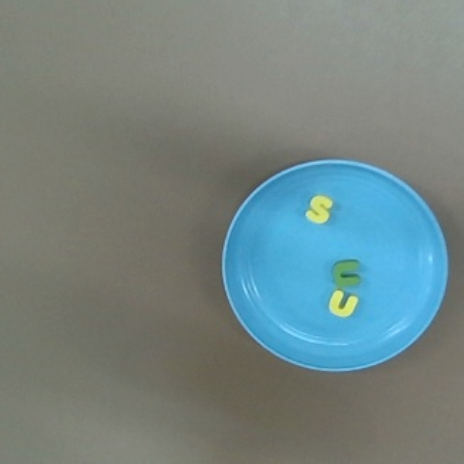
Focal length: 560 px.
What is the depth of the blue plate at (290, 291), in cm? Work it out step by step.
Real size ~ 19.5 cm
Edges: (224, 265), (447, 265)
Apparent size = 447 - 224 = 223 px
Depth = focal length * real size / apparent size = 560 * 19.5 / 223 = 49.0 cm
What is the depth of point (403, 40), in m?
0.442
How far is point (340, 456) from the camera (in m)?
0.584
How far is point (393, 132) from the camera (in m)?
0.468
